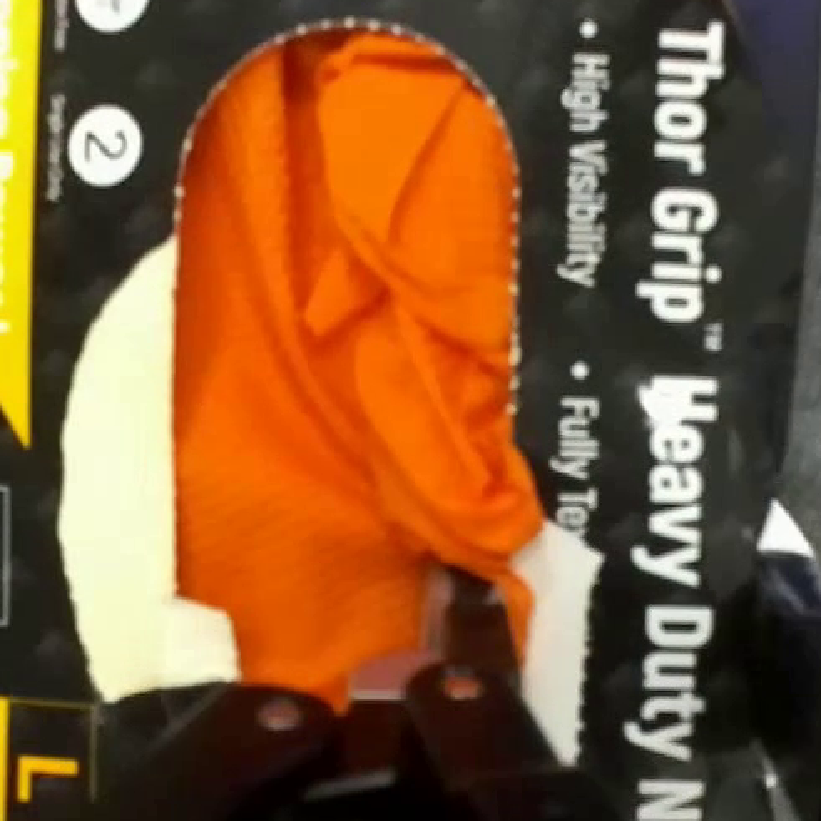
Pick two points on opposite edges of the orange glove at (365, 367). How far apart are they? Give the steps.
Physical size ≈ 4.3 cm
Edge pixels: (175, 371), (511, 365)
Apparent size = sqrt((511 - 175)^2 + (371 - 365)^2) = 336 px
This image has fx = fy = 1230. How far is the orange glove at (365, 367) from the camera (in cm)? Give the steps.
Depth = focal length * physical size / apparent size = 1230 * 4.3 / 336 = 15.7 cm
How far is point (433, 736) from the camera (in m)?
0.116
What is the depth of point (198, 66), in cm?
15.4
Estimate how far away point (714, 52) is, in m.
0.150
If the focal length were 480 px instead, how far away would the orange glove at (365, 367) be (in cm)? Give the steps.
Depth = focal length * physical size / apparent size = 480 * 4.3 / 336 = 6.1 cm
